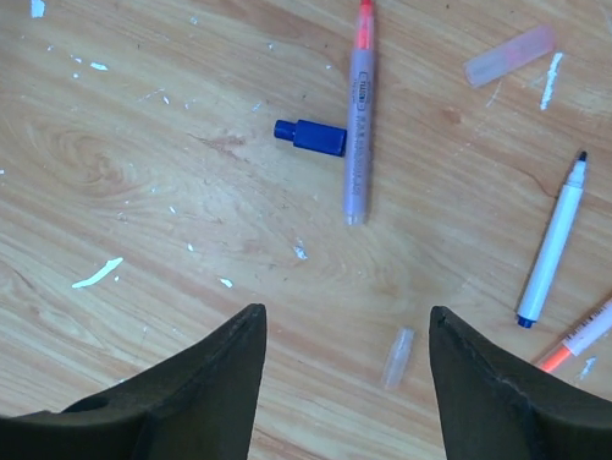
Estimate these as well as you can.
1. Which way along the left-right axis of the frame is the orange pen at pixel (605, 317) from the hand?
Right.
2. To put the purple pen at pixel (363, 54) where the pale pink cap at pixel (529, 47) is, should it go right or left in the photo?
Right.
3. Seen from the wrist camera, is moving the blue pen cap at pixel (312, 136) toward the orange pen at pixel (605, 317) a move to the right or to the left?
Right.
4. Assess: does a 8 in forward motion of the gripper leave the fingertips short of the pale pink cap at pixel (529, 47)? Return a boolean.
False
